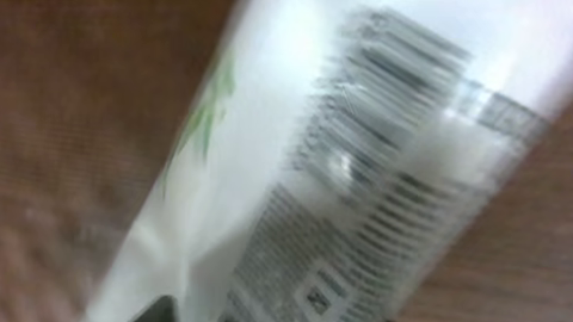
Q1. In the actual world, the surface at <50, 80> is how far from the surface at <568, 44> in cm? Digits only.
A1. 15.7

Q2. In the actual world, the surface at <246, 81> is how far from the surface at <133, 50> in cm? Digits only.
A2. 4.3

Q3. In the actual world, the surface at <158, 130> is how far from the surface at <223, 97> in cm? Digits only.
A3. 2.9

